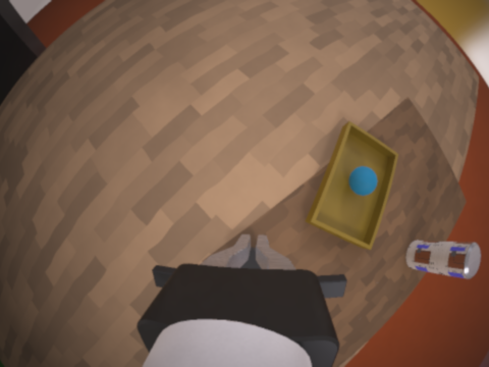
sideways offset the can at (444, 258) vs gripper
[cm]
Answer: right by 26.4 centimetres
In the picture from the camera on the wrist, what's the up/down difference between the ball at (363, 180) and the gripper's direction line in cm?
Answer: up by 1.7 centimetres
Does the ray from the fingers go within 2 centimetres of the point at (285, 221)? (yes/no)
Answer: no
